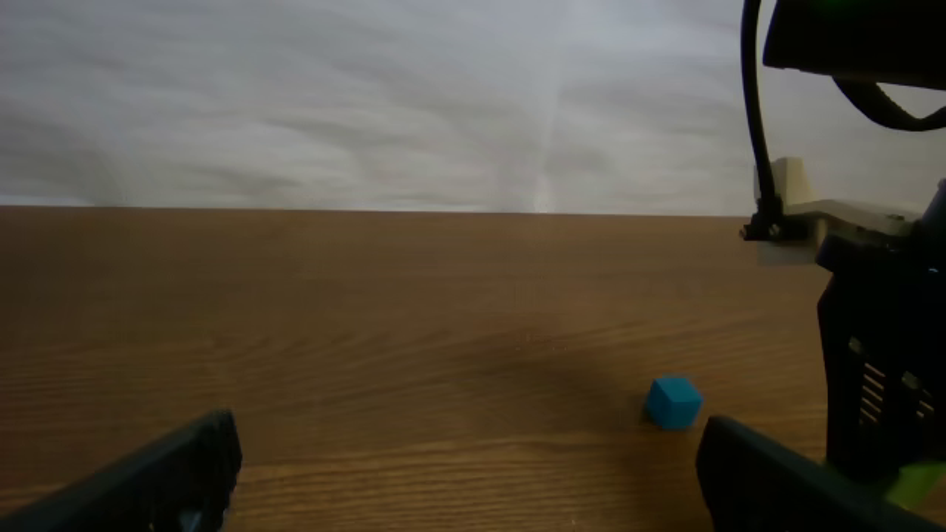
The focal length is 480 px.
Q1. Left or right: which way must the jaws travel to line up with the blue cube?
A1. That's right.

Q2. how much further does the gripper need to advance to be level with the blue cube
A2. 0.200 m from the fingertips.

